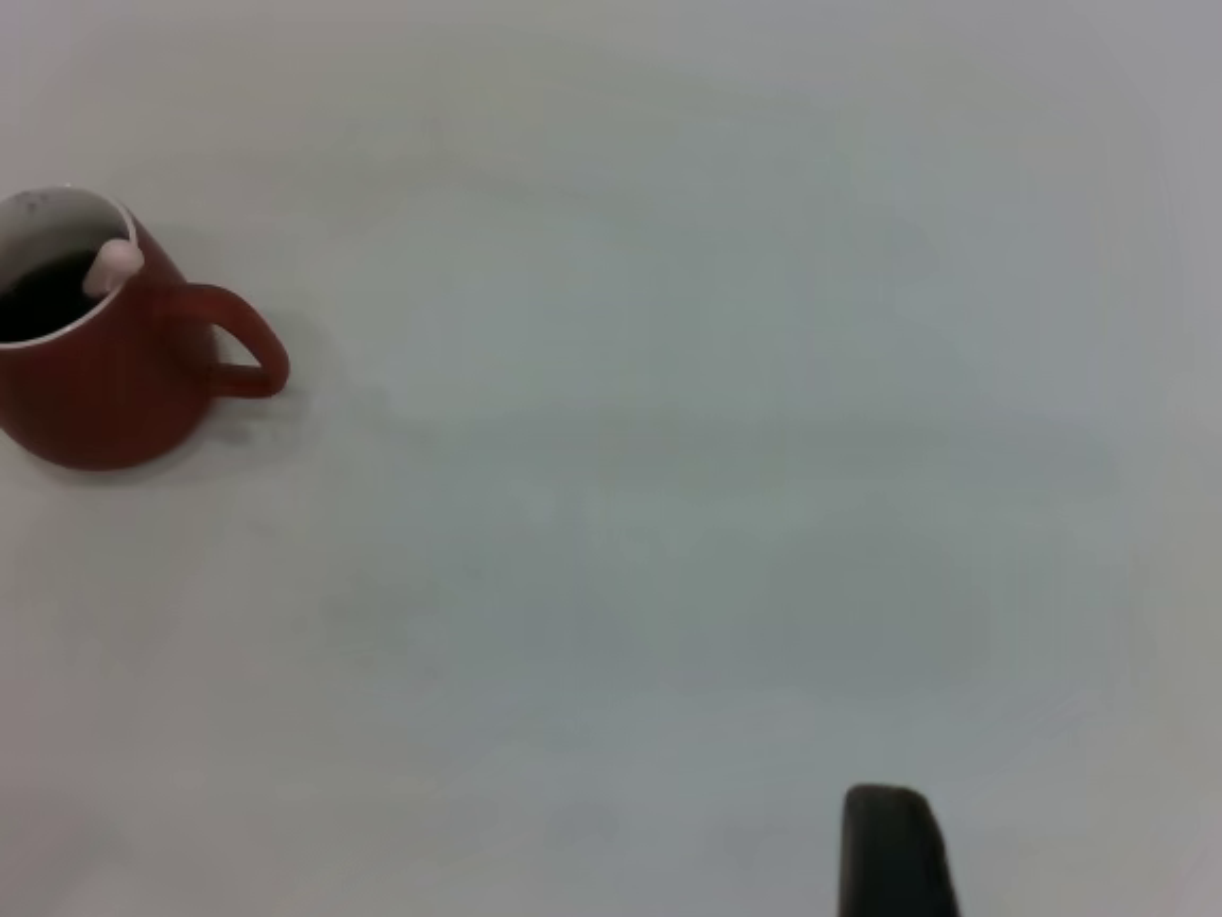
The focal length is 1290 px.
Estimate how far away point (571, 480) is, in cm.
54.6
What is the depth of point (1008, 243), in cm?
60.6
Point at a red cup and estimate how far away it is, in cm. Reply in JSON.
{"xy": [96, 359], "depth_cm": 50.2}
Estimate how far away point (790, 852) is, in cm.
46.9
